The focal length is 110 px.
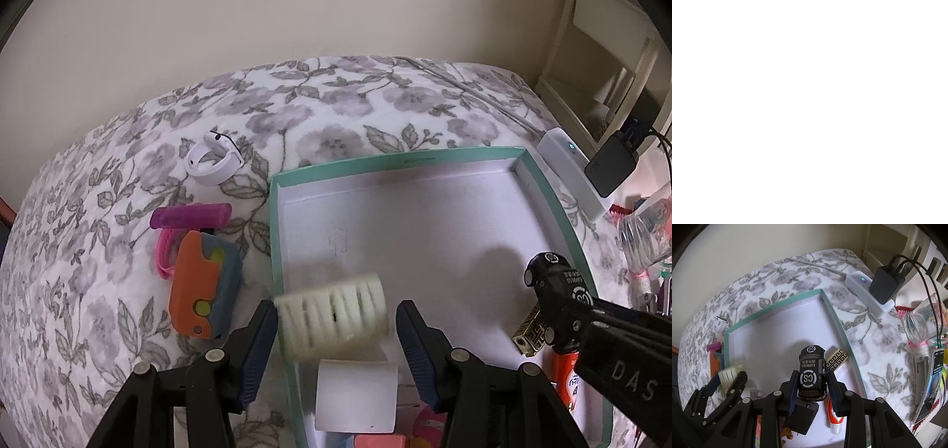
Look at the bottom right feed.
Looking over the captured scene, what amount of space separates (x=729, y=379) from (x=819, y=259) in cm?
37.0

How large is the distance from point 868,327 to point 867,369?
0.078m

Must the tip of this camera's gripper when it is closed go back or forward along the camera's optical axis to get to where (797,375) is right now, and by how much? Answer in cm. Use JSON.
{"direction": "back", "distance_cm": 2.3}

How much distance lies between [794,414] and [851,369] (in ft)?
0.358

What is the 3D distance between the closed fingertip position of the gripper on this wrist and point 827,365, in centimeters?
3.0

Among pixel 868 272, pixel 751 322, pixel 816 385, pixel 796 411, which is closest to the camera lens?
pixel 816 385

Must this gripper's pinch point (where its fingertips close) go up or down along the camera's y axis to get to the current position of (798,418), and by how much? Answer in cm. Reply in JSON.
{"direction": "down", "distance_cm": 6.5}

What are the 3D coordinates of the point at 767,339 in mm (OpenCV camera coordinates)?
(-85, -12, 190)

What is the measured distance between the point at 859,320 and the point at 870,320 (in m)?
0.024

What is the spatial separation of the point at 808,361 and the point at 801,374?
15mm

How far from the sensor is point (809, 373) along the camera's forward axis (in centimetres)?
10.6

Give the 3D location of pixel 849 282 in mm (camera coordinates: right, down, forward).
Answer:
(80, -134, 188)

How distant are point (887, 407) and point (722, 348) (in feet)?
1.079

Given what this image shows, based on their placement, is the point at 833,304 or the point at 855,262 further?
the point at 855,262

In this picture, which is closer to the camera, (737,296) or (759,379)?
(759,379)

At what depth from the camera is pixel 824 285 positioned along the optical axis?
0.212m

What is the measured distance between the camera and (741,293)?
249 millimetres

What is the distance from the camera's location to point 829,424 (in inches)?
5.41

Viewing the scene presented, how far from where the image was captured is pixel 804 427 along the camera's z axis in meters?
0.118

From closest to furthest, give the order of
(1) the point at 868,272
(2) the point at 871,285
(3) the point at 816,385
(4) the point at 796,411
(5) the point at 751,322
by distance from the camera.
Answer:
(3) the point at 816,385, (4) the point at 796,411, (2) the point at 871,285, (5) the point at 751,322, (1) the point at 868,272

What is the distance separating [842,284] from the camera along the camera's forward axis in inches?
8.19

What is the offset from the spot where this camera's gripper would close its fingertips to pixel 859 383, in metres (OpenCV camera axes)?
(0.068, 0.018, 0.008)

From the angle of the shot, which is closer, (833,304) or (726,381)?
(726,381)

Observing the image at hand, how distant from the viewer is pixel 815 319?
0.189m

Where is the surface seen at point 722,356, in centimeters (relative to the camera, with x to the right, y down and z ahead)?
(-21.1, 2.6, 18.2)

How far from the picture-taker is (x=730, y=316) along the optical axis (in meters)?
0.230

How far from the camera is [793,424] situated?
0.396 ft
